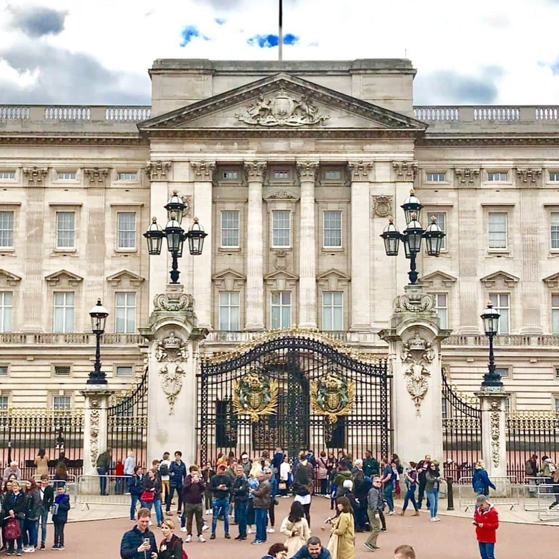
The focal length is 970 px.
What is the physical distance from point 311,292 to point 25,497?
3343cm

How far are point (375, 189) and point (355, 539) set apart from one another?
33.5 m

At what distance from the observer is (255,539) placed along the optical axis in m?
19.8

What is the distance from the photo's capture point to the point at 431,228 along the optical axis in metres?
28.1

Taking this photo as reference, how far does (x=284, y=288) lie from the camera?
5232cm

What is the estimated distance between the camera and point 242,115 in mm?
52018

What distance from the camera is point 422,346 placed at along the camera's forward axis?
2649cm

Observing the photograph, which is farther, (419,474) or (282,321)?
(282,321)

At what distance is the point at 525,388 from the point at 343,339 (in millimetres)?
10421

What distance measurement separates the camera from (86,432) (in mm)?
26836

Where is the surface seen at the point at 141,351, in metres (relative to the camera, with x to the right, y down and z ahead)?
(-7.38, 3.83, 51.75)

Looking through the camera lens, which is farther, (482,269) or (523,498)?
(482,269)

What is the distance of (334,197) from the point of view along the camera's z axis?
52.9 metres

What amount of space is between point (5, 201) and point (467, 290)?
26082mm

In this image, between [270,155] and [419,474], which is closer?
[419,474]

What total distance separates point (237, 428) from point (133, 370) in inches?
983

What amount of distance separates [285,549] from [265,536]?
8406 mm

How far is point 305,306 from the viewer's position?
51167 mm

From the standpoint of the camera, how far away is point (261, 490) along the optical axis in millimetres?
19644

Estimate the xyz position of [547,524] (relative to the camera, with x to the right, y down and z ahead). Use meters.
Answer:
(6.26, 5.73, 22.63)

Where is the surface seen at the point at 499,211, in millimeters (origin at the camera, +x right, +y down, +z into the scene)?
(12319, -3797, 54230)
